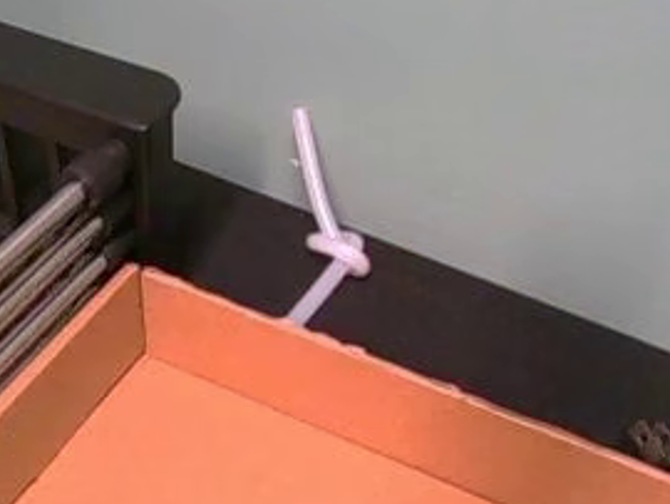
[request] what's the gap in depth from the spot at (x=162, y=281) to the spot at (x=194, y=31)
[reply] 8.7 centimetres
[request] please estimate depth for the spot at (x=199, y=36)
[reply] 40.5 centimetres
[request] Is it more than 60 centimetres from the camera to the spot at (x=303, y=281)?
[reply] no
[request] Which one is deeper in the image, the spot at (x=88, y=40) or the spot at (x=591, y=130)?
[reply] the spot at (x=88, y=40)
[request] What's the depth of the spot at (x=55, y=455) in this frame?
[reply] 30.3 centimetres
